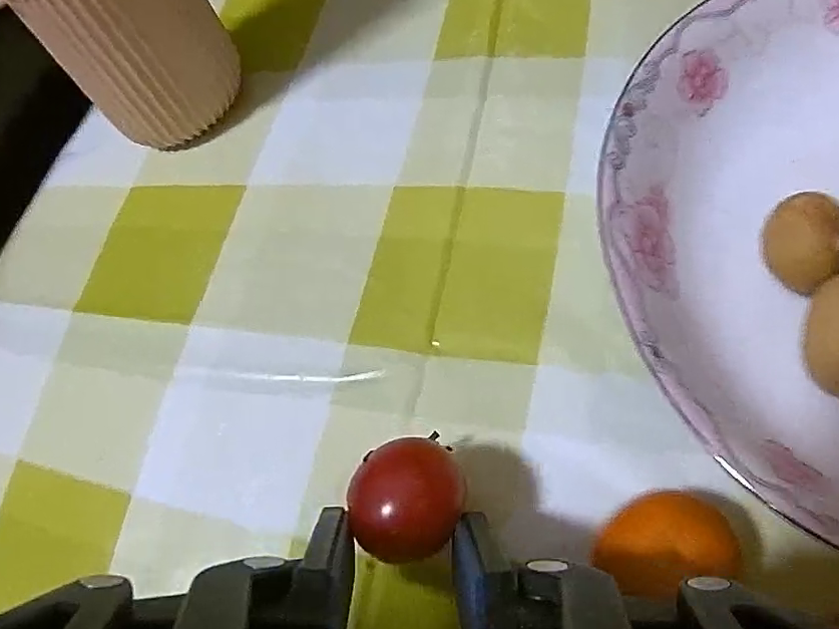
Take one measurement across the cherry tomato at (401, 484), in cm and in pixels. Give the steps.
Real size ≈ 2.3 cm
Endpoints: (390, 441), (421, 559)
Size in the image = √((421 - 390)² + (559 - 441)²) = 122 px
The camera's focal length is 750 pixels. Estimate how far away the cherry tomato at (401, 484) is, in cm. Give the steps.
Depth = focal length × real size / size in the image = 750 × 2.3 / 122 = 14.1 cm
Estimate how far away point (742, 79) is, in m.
0.19
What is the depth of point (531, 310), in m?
0.20
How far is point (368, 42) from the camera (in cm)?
26.8
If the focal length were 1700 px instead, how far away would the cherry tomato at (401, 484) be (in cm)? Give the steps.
Depth = focal length × real size / size in the image = 1700 × 2.3 / 122 = 32.0 cm
